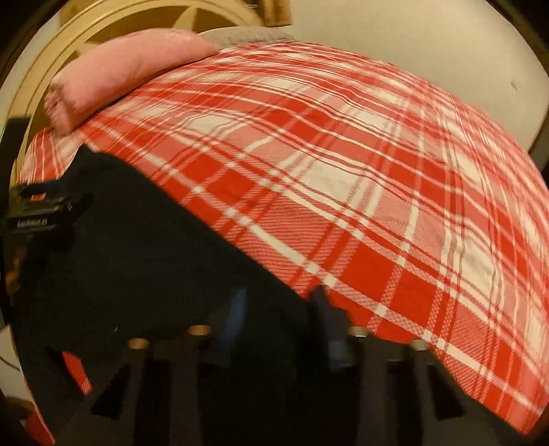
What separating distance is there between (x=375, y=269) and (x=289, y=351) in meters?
0.073

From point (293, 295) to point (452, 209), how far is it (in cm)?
17.1

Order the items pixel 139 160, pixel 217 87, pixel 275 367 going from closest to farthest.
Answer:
pixel 275 367 → pixel 139 160 → pixel 217 87

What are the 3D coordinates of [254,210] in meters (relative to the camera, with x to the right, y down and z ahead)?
(-0.015, -0.018, 0.146)

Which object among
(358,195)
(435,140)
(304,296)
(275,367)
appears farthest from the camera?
(435,140)

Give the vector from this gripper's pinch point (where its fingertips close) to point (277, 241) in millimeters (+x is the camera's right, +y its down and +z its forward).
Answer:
(0, -33, 4)

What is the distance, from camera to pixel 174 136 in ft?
0.655

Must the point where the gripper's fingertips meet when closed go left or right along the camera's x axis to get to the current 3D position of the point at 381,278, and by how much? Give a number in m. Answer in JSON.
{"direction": "right", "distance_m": 0.064}

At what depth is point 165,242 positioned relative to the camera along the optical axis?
130 mm

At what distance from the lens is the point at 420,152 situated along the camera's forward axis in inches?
7.64

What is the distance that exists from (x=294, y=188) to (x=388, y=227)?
7.8 centimetres

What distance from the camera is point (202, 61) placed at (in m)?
0.447

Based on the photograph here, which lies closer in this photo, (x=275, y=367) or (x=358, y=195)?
(x=275, y=367)

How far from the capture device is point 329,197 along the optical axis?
154 mm

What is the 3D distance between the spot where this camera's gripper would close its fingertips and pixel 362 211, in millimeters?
85

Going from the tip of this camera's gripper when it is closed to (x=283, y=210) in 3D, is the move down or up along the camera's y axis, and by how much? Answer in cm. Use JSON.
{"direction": "up", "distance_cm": 5.5}

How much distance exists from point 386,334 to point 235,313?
84 millimetres

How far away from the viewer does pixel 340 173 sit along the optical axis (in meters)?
0.169

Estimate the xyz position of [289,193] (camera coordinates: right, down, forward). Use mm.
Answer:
(10, -32, 155)

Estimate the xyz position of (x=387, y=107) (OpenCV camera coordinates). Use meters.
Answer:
(0.183, -0.212, 0.265)

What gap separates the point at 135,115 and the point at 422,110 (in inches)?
20.70

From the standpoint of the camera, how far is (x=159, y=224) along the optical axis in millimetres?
137

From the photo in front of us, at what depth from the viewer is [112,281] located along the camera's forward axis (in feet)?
0.351

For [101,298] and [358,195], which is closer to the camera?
[101,298]

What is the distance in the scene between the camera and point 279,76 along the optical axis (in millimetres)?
313

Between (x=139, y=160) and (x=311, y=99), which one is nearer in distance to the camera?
(x=139, y=160)

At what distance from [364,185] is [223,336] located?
0.154 meters
